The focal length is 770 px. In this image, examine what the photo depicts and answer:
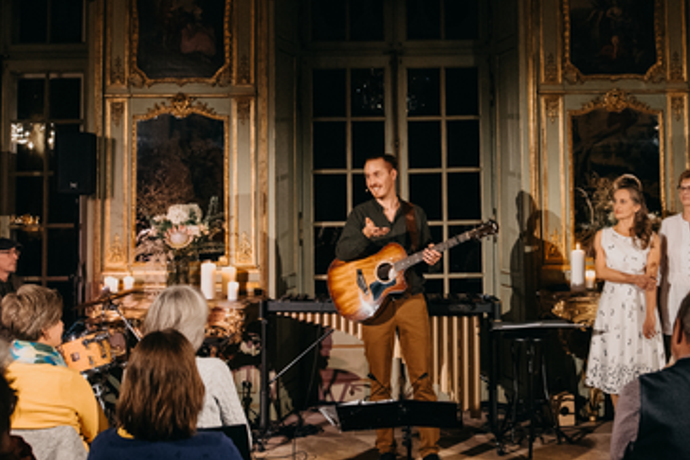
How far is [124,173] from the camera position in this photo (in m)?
6.47

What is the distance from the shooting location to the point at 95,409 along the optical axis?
9.23 ft

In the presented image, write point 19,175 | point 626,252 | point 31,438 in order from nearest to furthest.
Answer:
point 31,438, point 626,252, point 19,175

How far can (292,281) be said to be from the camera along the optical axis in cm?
675

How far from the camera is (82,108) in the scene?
717cm

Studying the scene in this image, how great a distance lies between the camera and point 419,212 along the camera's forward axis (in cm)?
515

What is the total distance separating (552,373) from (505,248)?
1.12m

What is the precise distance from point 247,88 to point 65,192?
5.31ft

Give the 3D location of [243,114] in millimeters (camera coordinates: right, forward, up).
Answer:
(-828, 6441, 957)

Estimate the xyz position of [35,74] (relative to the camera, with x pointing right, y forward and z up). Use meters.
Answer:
(-2.79, 7.24, 1.41)

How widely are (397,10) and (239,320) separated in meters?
3.21

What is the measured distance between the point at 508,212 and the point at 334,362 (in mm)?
2002

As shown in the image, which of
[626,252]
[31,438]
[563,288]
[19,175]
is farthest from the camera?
[19,175]

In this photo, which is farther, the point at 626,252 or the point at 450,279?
the point at 450,279

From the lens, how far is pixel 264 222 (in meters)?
6.41

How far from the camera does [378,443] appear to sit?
16.2 feet

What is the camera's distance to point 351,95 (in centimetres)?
699

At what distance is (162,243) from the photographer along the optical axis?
20.4 feet

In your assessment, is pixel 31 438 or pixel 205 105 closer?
pixel 31 438

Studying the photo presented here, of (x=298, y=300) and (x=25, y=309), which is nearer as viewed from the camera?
(x=25, y=309)

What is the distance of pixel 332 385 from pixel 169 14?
343 cm

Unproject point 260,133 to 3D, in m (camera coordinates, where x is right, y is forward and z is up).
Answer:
(-0.69, 6.43, 0.80)

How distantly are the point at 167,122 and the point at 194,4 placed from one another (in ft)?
3.30
